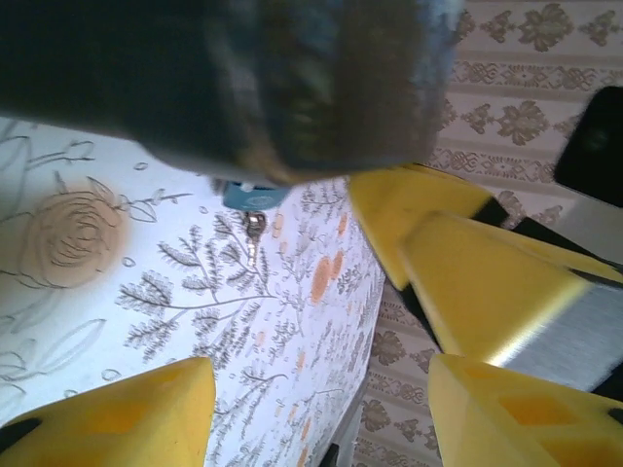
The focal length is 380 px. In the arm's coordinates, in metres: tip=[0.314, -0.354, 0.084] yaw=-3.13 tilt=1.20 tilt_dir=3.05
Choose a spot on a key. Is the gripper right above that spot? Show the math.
Key: at (254, 218)
Spot straight below the gripper: (113, 307)
Gap right in the picture ≈ 0.082 m
Gap up in the picture ≈ -0.011 m (measured in the arm's xy plane; from this camera angle, the point appears above the landing spot)
Picture right, in the arm's axes = (cos(yaw), sin(yaw)) = (cos(-3.13), sin(-3.13)) = (-1.000, -0.012)
Picture up, in the arm's axes = (-sin(yaw), cos(yaw)) = (0.012, -1.000)
Move = gap right · picture right + gap up · picture up = 0.082 · (-1.000, -0.012) + (-0.011) · (0.012, -1.000) = (-0.082, 0.010) m
Target = tip + move = (0.314, -0.354) + (-0.082, 0.010) = (0.232, -0.344) m
Length of the move = √((-0.082)² + 0.010²) = 0.083 m
Lined up (within 0.02 m)? 0.083 ≥ 0.02, so no
